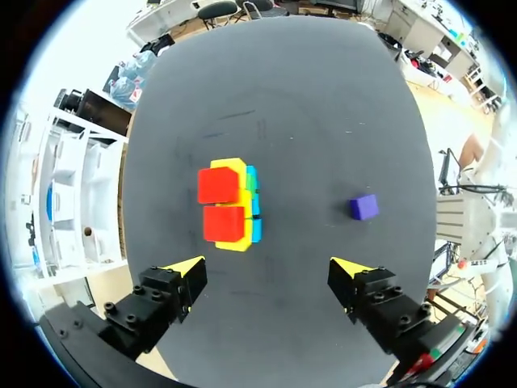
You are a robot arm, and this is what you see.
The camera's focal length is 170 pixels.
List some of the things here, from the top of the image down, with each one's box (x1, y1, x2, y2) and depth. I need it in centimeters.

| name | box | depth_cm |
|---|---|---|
| yellow block | [210, 158, 246, 189] | 17.2 |
| red block | [198, 167, 238, 204] | 13.8 |
| green block | [246, 174, 256, 200] | 21.1 |
| yellow block | [216, 189, 252, 218] | 18.0 |
| purple cube | [350, 194, 379, 221] | 20.2 |
| blue block | [251, 194, 260, 216] | 23.7 |
| red block | [204, 206, 245, 242] | 13.5 |
| yellow block | [215, 219, 253, 251] | 16.3 |
| blue block | [251, 219, 262, 243] | 22.7 |

